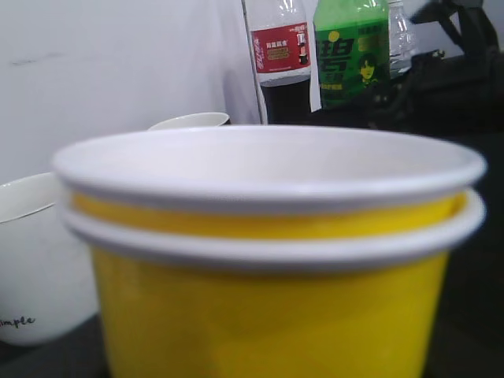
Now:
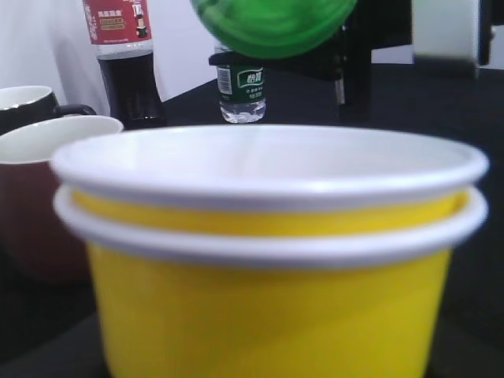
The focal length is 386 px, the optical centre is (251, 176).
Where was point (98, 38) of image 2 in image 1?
[264, 67]
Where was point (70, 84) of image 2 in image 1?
[232, 109]
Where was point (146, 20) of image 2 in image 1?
[307, 47]
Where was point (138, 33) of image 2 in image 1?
[300, 60]
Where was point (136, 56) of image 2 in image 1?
[296, 82]
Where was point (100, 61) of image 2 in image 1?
[263, 87]
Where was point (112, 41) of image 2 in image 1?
[276, 69]
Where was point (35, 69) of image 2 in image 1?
[206, 97]
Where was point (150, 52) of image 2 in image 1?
[308, 78]
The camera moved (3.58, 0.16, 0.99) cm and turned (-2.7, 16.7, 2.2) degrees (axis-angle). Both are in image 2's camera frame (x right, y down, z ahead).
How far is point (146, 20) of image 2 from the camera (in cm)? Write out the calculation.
Same point in image 1: (307, 47)
Lens distortion: small
Without the rotation = (307, 47) rotated by (2.7, -16.7, -2.2) degrees = (188, 26)
Parallax in x = 188 − 146 = 42 px
Pixels from centre = 188 − 251 = -63 px
Depth = (focal length × move right − pixels from centre × move ahead) / parallax = (386 × 3.58 − (-63) × 0.99) / 42 = (1381.88 − (-62.37)) / 42 = 1444.25 / 42 = 34.4 cm
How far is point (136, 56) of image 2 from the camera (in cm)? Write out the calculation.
Same point in image 1: (296, 82)
Lens distortion: small
Without the rotation = (296, 82) rotated by (2.7, -16.7, -2.2) degrees = (178, 62)
Parallax in x = 178 − 136 = 42 px
Pixels from centre = 178 − 251 = -73 px
Depth = (focal length × move right − pixels from centre × move ahead) / parallax = (386 × 3.58 − (-73) × 0.99) / 42 = (1381.88 − (-72.27)) / 42 = 1454.15 / 42 = 34.6 cm
